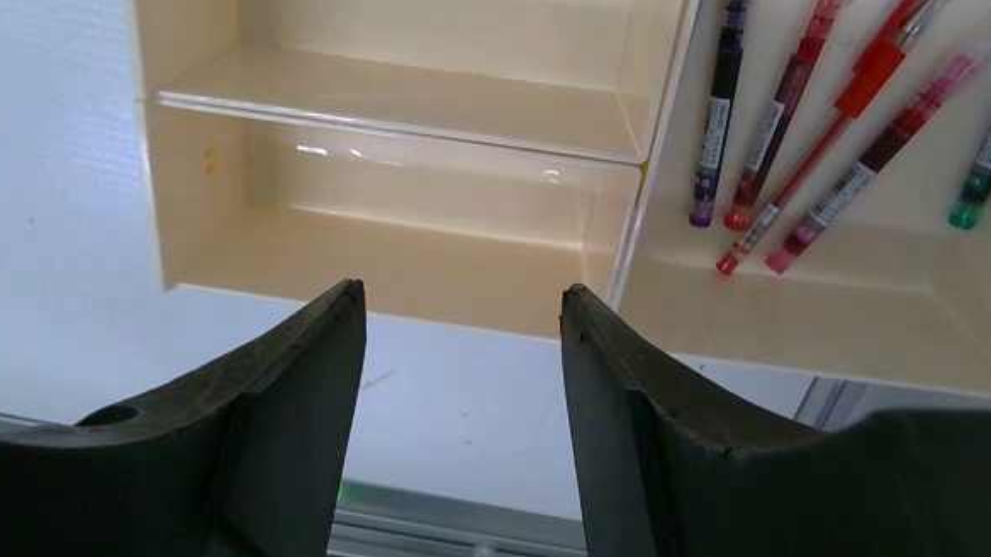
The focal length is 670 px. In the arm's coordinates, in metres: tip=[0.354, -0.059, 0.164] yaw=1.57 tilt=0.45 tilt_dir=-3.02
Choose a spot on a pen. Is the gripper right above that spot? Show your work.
Pen: pixel (876, 63)
Where the gripper would land: (495, 113)
Gap right in the image ≈ 0.148 m
Gap up in the image ≈ 0.025 m
Image right, in the arm's axes = (cos(yaw), sin(yaw)) = (cos(1.57), sin(1.57)) = (0.001, 1.000)
Image up, in the arm's axes = (-sin(yaw), cos(yaw)) = (-1.000, 0.001)
Move = gap right × image right + gap up × image up = 0.148 × (0.001, 1.000) + 0.025 × (-1.000, 0.001) = (-0.025, 0.148) m
Goal = tip + move = (0.354, -0.059) + (-0.025, 0.148) = (0.329, 0.089) m
Distance to move = √((-0.025)² + 0.148²) = 0.150 m
Lined up (within 0.02 m)? 0.150 ≥ 0.02, so no
